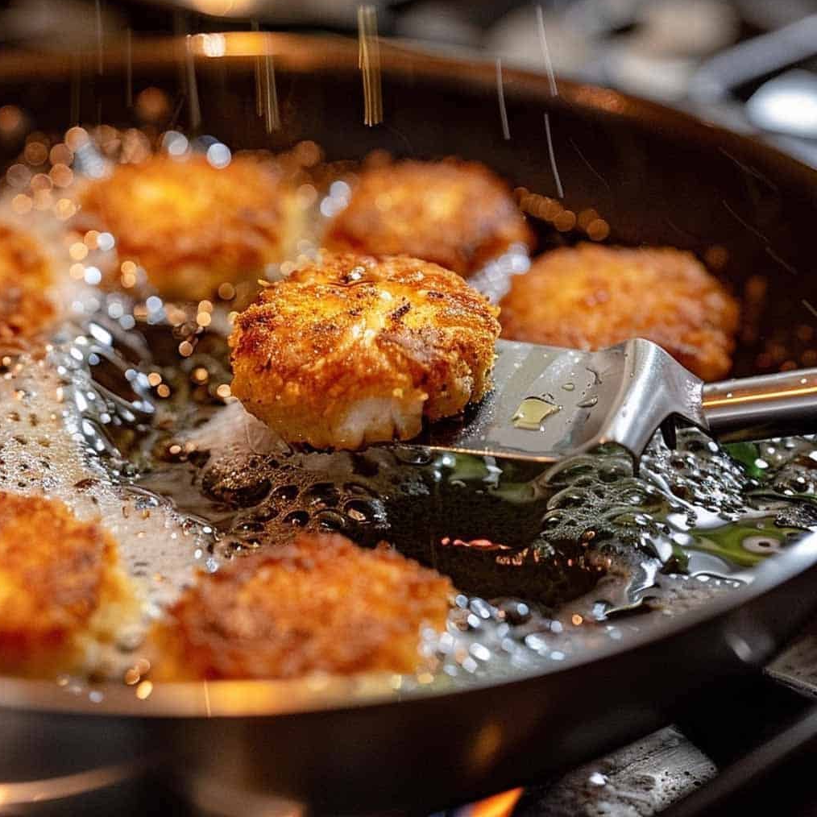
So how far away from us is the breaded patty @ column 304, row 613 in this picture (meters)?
0.387 m
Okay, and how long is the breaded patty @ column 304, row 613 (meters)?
0.066 m
